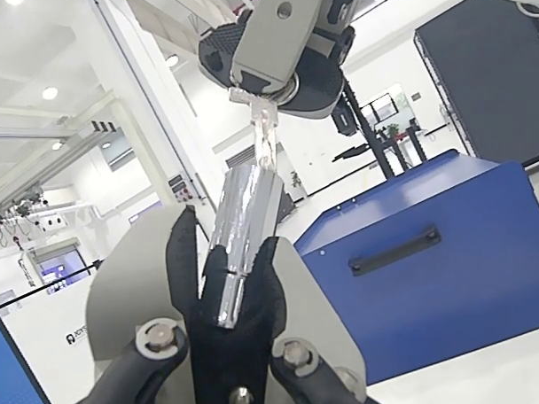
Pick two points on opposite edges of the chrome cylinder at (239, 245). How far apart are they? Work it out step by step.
Actual size ≈ 1.5 cm
Endpoints: (211, 239), (258, 250)
Size in pixels = √((258 − 211)² + (250 − 239)²) = 48 px
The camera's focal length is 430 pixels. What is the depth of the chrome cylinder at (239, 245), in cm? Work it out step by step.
Depth = focal length × actual size ÷ size in pixels = 430 × 1.5 ÷ 48 = 13.4 cm
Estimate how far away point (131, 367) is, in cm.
8.8
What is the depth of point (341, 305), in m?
0.69
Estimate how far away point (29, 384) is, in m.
3.33
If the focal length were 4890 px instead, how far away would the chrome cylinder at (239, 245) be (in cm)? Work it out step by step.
Depth = focal length × actual size ÷ size in pixels = 4890 × 1.5 ÷ 48 = 152.8 cm
